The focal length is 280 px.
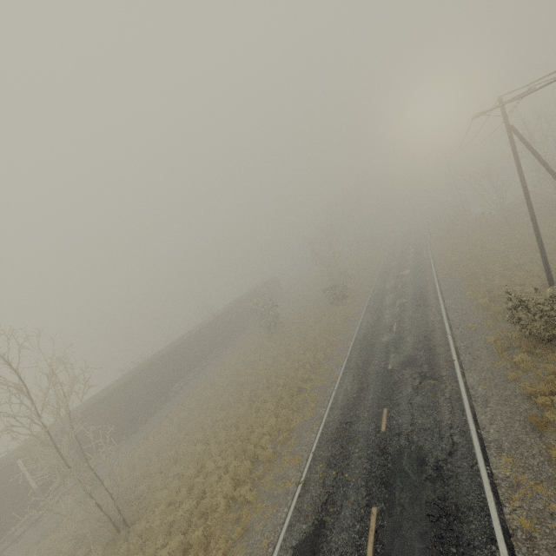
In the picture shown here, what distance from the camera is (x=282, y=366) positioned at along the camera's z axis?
26.3 metres

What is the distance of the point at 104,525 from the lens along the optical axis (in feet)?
53.7

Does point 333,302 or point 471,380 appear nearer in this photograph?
point 471,380

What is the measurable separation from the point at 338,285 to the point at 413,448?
26145mm

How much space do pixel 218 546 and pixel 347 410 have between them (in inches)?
334

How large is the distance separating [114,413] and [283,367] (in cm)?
1575

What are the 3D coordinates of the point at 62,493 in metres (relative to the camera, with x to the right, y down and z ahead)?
(-16.82, 16.82, 21.75)

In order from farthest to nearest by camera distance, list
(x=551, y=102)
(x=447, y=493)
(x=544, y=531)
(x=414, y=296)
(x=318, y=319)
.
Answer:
(x=551, y=102) → (x=318, y=319) → (x=414, y=296) → (x=447, y=493) → (x=544, y=531)

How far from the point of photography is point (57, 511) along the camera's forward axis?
1311 cm

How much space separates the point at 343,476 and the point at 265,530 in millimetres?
3887

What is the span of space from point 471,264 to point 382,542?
26.9 metres

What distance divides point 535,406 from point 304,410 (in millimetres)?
11460

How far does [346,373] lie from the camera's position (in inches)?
767

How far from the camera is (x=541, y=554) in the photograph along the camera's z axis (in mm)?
7270

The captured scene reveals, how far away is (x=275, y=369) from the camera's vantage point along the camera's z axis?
1021 inches

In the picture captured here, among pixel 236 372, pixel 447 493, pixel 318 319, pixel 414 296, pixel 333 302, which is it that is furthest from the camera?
pixel 333 302

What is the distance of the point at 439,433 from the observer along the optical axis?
11.7 meters

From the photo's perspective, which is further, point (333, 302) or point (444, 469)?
point (333, 302)

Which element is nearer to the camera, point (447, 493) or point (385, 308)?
point (447, 493)

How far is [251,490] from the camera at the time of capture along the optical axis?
13891 mm

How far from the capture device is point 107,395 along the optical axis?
25.0 meters

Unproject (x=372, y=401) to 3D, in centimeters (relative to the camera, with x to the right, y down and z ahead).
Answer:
(522, 686, 1540)
